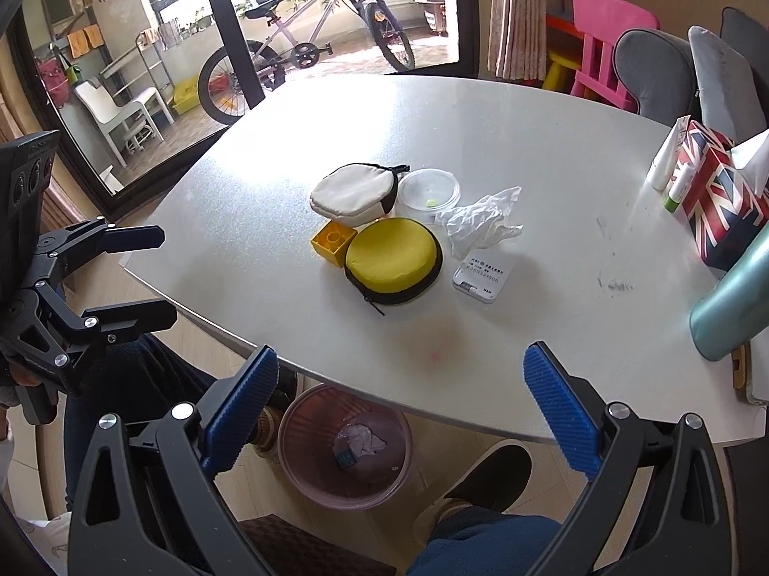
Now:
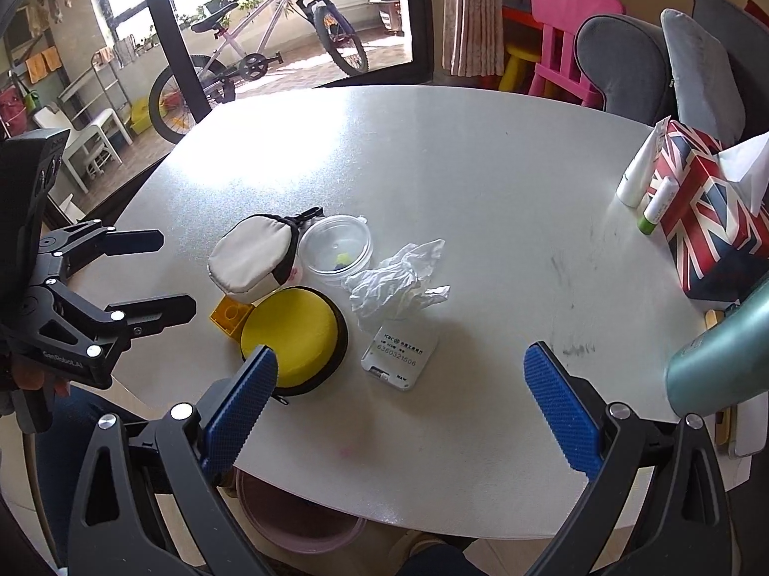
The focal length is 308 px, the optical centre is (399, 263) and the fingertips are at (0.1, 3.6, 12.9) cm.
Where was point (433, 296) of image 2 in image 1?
[512, 229]
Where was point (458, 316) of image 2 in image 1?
[527, 252]
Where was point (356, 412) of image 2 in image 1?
[446, 320]
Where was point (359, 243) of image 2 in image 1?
[448, 190]
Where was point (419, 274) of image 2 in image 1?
[502, 211]
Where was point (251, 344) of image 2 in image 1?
[355, 259]
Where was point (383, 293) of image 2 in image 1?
[476, 220]
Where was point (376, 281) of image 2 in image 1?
[470, 212]
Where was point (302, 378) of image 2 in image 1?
[406, 284]
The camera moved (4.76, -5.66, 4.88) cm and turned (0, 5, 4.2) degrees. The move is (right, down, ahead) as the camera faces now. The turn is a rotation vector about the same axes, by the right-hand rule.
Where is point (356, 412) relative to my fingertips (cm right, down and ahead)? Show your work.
Same point in image 1: (446, 320)
Lens distortion: too large to triangulate
Estimated depth ≈ 18.5 cm
Right of the camera ≈ -2.8 cm
Down from the camera ≈ 9.9 cm
From the fingertips = (right, down, depth) − fingertips = (-2.8, 9.9, 18.5) − (0.1, 3.6, 12.9) = (-2.9, 6.3, 5.6) cm
Is that point where the fingertips would close? no
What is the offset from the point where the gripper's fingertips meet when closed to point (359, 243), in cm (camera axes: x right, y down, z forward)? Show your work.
Same point in image 1: (448, 190)
Lens distortion: small
Corrected for the turn = (448, 190) rotated by (0, -5, -4.2) degrees = (415, 188)
Shift in x = 415 − 359 = 56 px
Pixels from centre = 415 − 399 = 16 px
Depth = (focal length × move right − pixels from centre × move ahead) / shift = (308 × 4.76 − 16 × 4.88) / 56 = (1466.08 − 78.08) / 56 = 1388 / 56 = 24.8 cm
Right of the camera = (x − centre x) × depth / focal length = (359 − 399) × 24.8 / 308 = -3.2 cm
Down from the camera = (y − centre y) × depth / focal length = (243 − 263) × 24.8 / 308 = -1.6 cm
From the fingertips = (right, down, depth) − fingertips = (-3.2, -1.6, 24.8) − (0.1, 3.6, 12.9) = (-3.3, -5.2, 11.9) cm
Is that point where the fingertips would close? no
